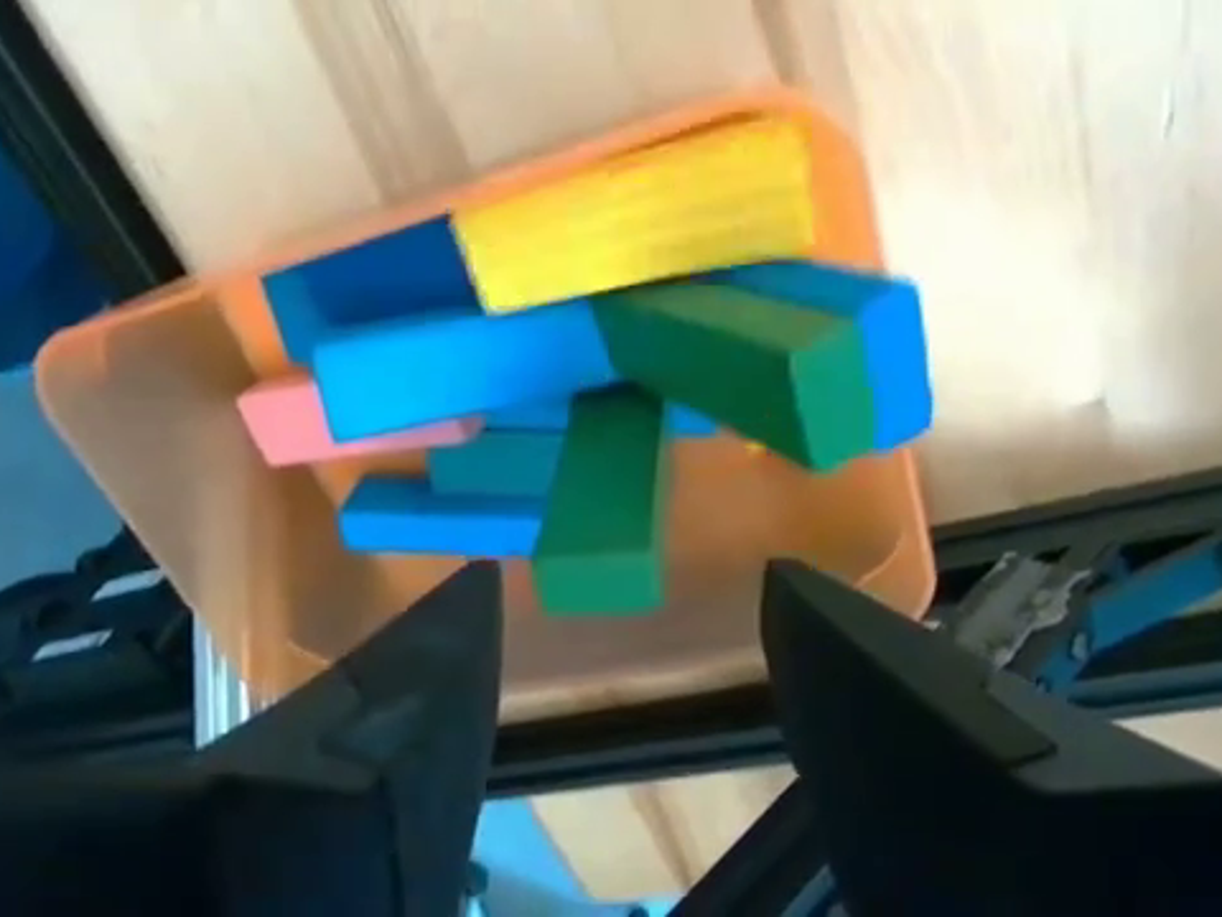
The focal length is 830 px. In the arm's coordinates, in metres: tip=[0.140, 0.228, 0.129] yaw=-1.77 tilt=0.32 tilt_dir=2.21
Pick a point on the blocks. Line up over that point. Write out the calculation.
Blocks: at (594, 357)
Going straight down, the gripper lands at: (686, 380)
Offset right in the picture ≈ -0.023 m
Offset up in the picture ≈ -0.011 m, ignoring height (the point only appears above the landing spot because of the viewpoint)
Picture right, in the arm's axes = (cos(yaw), sin(yaw)) = (cos(-1.77), sin(-1.77)) = (-0.198, -0.980)
Picture up, in the arm's axes = (-sin(yaw), cos(yaw)) = (0.980, -0.198)
Move = offset right × picture right + offset up × picture up = -0.023 × (-0.198, -0.980) + (-0.011) × (0.980, -0.198) = (-0.006, 0.025) m
Goal = tip + move = (0.140, 0.228) + (-0.006, 0.025) = (0.134, 0.253) m
Distance to move = √((-0.006)² + 0.025²) = 0.026 m
Lined up before moving (within 0.02 m)? 0.026 ≥ 0.02, so no
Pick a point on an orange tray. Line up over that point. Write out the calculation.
Orange tray: at (161, 510)
Going straight down, the gripper lands at: (686, 380)
Offset right in the picture ≈ -0.132 m
Offset up in the picture ≈ -0.054 m
Picture right, in the arm's axes = (cos(yaw), sin(yaw)) = (cos(-1.77), sin(-1.77)) = (-0.198, -0.980)
Picture up, in the arm's axes = (-sin(yaw), cos(yaw)) = (0.980, -0.198)
Move = offset right × picture right + offset up × picture up = -0.132 × (-0.198, -0.980) + (-0.054) × (0.980, -0.198) = (-0.027, 0.140) m
Goal = tip + move = (0.140, 0.228) + (-0.027, 0.140) = (0.113, 0.368) m
Distance to move = √((-0.027)² + 0.140²) = 0.143 m
Lined up before moving (within 0.02 m)? 0.143 ≥ 0.02, so no
